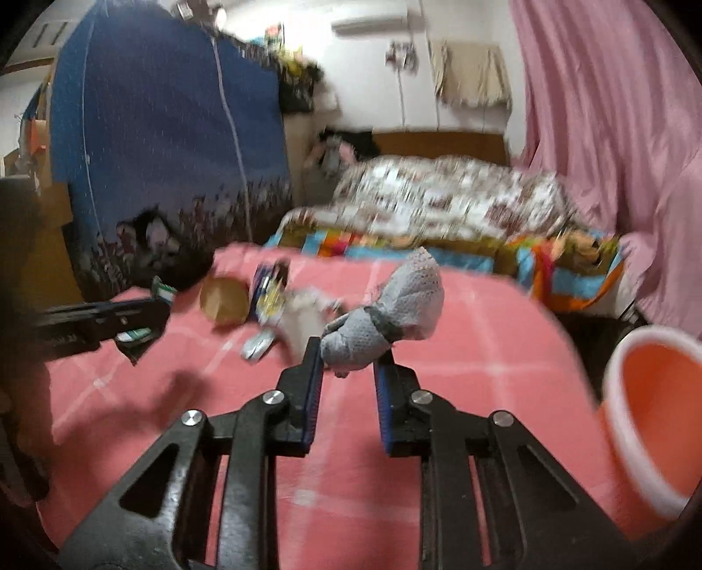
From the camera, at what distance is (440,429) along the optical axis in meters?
0.063

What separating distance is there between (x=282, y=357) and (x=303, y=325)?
0.104 feet

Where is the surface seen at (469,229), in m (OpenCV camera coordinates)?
(0.371, -0.148, 0.737)

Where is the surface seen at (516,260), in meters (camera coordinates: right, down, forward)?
(0.425, -0.044, 0.574)

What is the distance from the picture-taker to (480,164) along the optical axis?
153.9cm

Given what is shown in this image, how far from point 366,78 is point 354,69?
0.540 ft

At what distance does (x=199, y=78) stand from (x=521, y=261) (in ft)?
4.894

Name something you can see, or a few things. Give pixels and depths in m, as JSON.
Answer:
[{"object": "crumpled grey wad", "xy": [386, 316], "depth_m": 0.096}]

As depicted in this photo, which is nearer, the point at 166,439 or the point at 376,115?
the point at 166,439

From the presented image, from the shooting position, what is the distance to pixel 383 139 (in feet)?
7.663

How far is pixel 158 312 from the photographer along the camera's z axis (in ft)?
0.501

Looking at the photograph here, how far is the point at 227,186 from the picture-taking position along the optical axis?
1.163 metres

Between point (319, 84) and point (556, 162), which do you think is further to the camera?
point (319, 84)

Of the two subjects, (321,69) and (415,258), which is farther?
(321,69)

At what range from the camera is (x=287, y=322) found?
19.0 cm

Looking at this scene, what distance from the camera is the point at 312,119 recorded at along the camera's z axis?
2.414 metres

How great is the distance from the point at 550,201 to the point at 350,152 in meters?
1.773

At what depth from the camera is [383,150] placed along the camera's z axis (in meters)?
2.360
